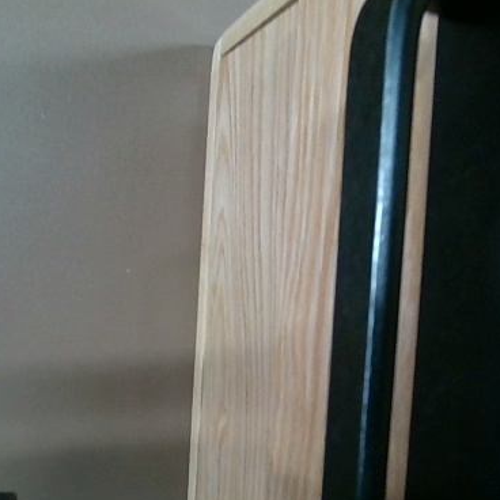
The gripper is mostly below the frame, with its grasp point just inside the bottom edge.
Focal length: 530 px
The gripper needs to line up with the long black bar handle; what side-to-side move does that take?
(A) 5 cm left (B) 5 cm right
B
